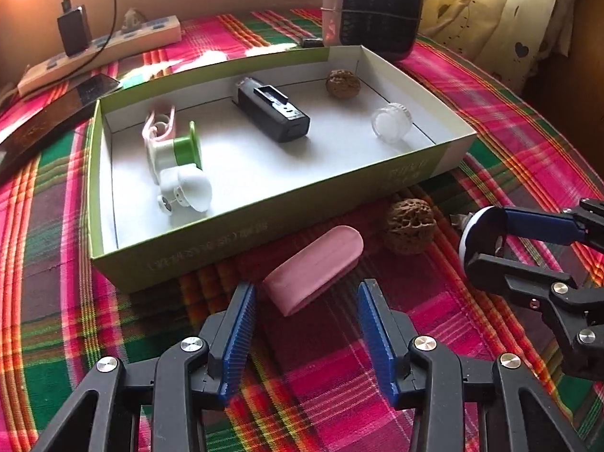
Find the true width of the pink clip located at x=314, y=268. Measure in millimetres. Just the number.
20
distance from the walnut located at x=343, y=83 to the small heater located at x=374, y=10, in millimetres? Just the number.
123
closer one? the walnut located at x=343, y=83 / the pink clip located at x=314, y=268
pink clip
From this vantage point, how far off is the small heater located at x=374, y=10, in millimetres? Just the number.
258
